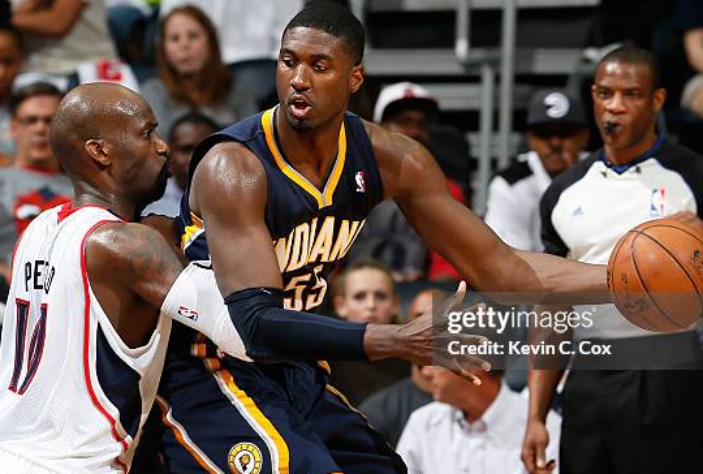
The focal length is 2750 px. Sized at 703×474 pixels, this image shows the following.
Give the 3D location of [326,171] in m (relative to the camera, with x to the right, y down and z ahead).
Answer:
(-0.08, -0.21, 8.75)

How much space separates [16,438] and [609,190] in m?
3.18

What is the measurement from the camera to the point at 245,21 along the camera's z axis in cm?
1717

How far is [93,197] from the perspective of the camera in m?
8.61

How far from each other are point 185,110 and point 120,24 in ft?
9.66

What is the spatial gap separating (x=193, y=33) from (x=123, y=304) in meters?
7.72

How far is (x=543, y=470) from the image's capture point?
1023 centimetres

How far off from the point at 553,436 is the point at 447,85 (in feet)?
22.8

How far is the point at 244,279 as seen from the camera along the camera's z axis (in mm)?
7968

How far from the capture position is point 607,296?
30.2 ft

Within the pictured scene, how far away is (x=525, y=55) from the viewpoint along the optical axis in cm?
1758

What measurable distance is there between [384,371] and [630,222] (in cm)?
359

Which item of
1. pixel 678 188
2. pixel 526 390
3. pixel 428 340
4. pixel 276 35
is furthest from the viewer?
pixel 276 35

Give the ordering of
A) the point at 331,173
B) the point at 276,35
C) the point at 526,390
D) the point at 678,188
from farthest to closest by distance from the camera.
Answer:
the point at 276,35, the point at 526,390, the point at 678,188, the point at 331,173

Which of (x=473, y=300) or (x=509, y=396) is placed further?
(x=509, y=396)

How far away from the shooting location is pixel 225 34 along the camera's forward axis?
1726 cm

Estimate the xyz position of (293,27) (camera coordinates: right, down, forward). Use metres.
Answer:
(-0.18, -0.64, 8.49)

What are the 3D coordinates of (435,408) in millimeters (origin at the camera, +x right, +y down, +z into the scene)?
(376, 766, 12318)

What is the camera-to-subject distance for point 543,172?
45.7 feet

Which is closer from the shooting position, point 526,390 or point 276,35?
point 526,390

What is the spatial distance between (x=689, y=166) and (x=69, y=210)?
2.86 m

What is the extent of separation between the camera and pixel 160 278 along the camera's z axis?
8030 mm
